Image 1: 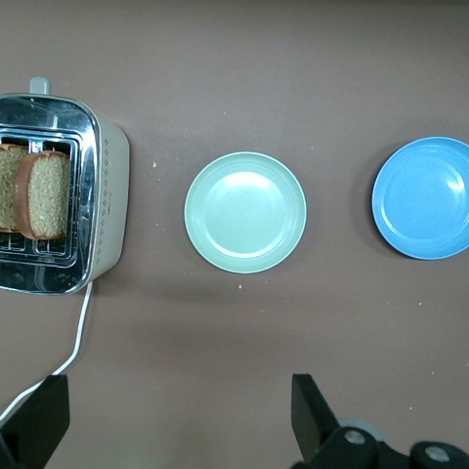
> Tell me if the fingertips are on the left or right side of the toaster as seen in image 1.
right
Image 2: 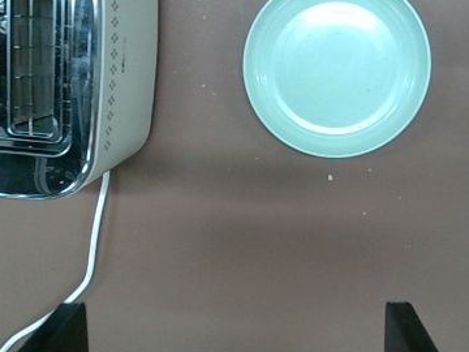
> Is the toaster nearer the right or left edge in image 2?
left
